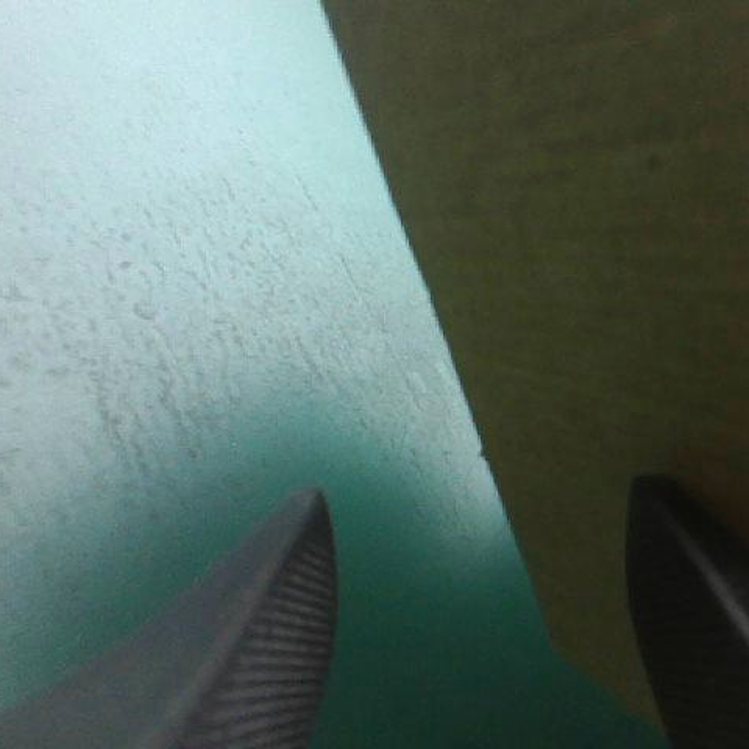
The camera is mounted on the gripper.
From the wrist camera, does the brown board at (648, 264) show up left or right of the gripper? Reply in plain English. To reach the brown board at (648, 264), the hand has to go right.
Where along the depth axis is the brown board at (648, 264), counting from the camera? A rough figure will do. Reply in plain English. The depth of the brown board at (648, 264) is 102 mm.
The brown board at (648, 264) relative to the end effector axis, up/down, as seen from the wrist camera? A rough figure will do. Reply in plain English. The up/down offset of the brown board at (648, 264) from the tool axis, in the gripper's frame, is 45 mm up.
